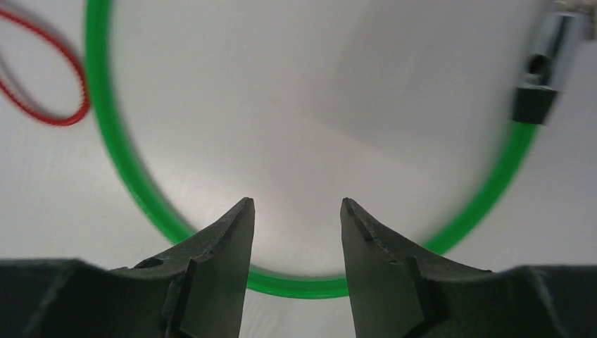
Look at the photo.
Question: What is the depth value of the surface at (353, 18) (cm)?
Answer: It's about 18.5 cm away.

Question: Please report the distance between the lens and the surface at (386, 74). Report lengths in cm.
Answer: The depth is 19.2 cm.

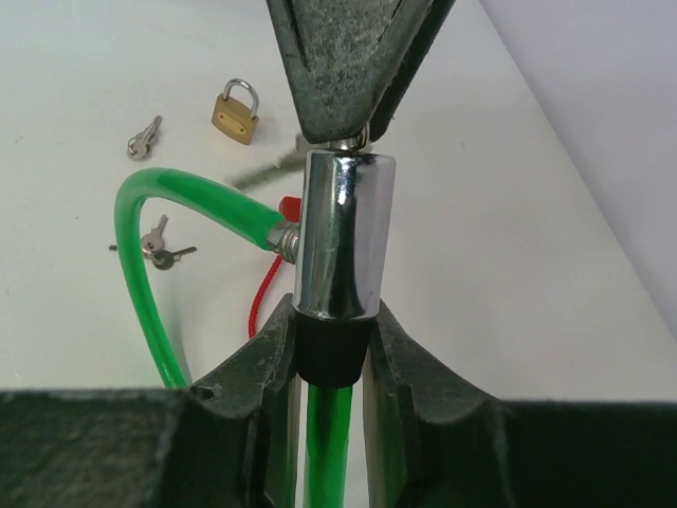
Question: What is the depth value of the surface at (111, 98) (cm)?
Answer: It's about 36.4 cm away.

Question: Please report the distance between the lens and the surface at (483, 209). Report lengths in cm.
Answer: The depth is 48.3 cm.

